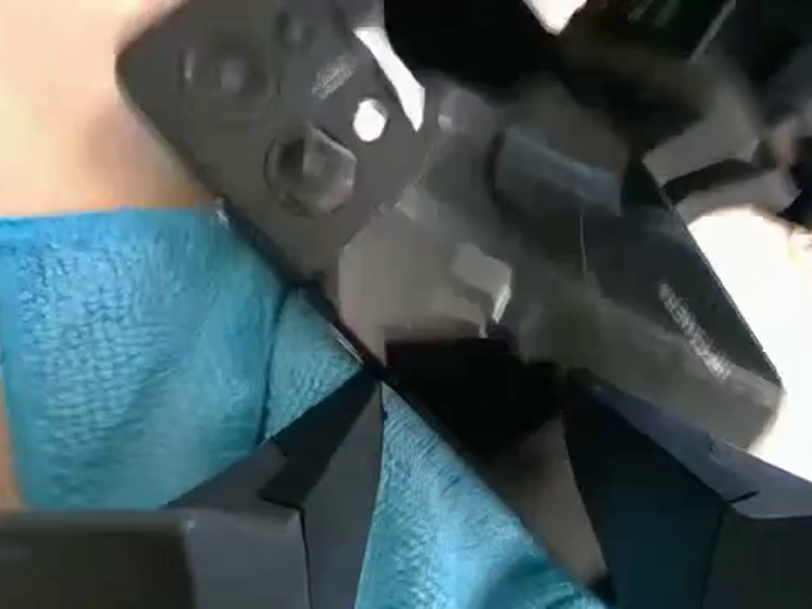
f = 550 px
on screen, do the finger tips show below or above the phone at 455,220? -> below
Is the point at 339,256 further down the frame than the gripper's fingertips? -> no
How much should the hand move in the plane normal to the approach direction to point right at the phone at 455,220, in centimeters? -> 0.7 to the left, 3.2 up
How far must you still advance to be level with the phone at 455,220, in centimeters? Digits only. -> 1.5
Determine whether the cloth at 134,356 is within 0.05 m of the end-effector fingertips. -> no
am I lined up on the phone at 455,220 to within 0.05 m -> yes
